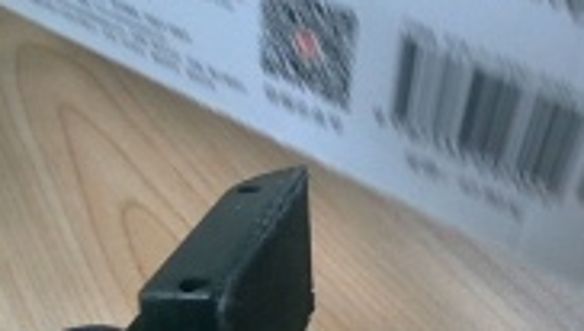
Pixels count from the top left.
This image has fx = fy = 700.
How far apart, point to point, are the spot at pixel [457, 62] and the spot at pixel [360, 258] (mm)? A rough figure will do.
Answer: That's roughly 90 millimetres.
I need the actual distance from the spot at pixel [550, 126] to the spot at pixel [482, 306], not the on-screen one. Answer in mm. A rough figure will do.
Answer: I'd say 80 millimetres.
Out of the spot at pixel [271, 207] and the spot at pixel [142, 56], which is closer in?
Answer: The nearer one is the spot at pixel [271, 207].
What's the straight distance from the spot at pixel [271, 207] over to the spot at pixel [142, 56] (mm)? A rough figure will do.
Answer: They're about 42 millimetres apart.
Need to know the nearer one: the spot at pixel [550, 126] or the spot at pixel [482, 306].
Answer: Looks like the spot at pixel [550, 126].
Which is at less depth: the spot at pixel [457, 62] or the spot at pixel [360, 258]?
Answer: The spot at pixel [457, 62], it seems.
How far does the camera sit from the spot at pixel [386, 300] (mm)? A rough figure will do.
Answer: The spot at pixel [386, 300] sits about 157 millimetres away.
